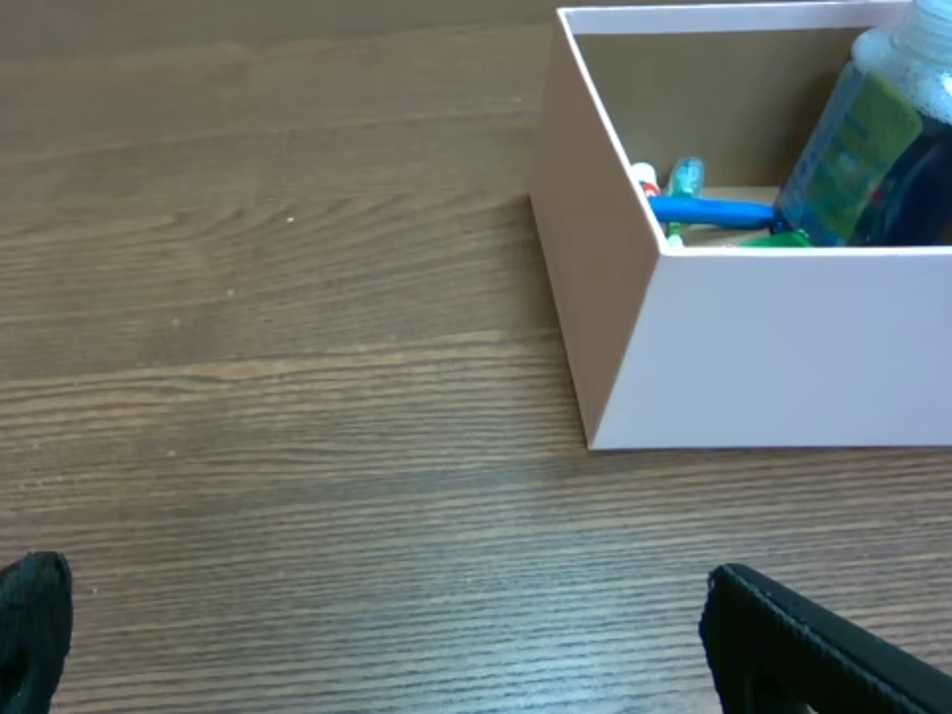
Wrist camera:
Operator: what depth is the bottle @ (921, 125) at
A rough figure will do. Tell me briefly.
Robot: Estimated at 26 cm.
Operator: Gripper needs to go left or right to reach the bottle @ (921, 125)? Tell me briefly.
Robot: Right!
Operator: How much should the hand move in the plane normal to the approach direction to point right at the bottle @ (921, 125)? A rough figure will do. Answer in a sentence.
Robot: It's 21 cm right and 4 cm up.
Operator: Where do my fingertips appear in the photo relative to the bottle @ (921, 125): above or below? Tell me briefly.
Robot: The fingertips appear below the bottle @ (921, 125) in the photo.
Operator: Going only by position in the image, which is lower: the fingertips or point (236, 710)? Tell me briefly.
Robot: Point (236, 710) is lower in the image.
